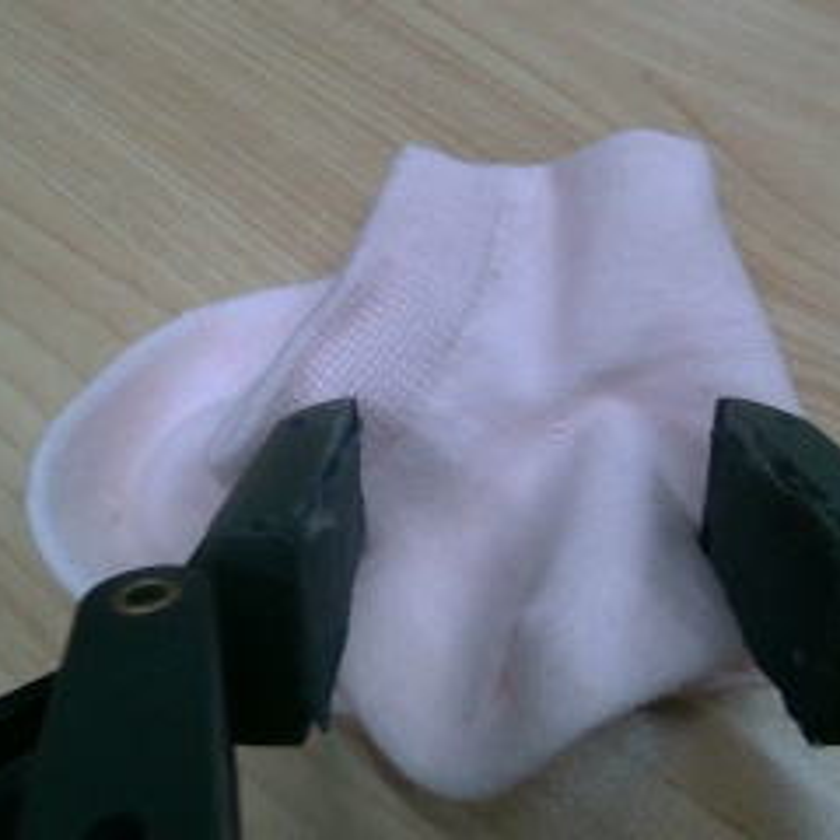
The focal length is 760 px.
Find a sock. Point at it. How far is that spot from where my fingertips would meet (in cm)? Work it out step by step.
Where the fingertips would meet: pixel (534, 463), depth ≈ 11.2 cm
Sock: pixel (540, 421), depth ≈ 9.4 cm
Forward = object depth - fingertip depth = 9.4 - 11.2 = -1.8 cm
Right of the fingertips ≈ -0.1 cm
Down from the fingertips ≈ -0.6 cm
Total distance = √(forward² + right² + down²) = √((-1.8)² + (-0.1)² + (-0.6)²) = 1.9 cm
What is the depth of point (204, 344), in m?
0.105
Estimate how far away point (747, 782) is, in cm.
9.6
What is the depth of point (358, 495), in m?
0.086
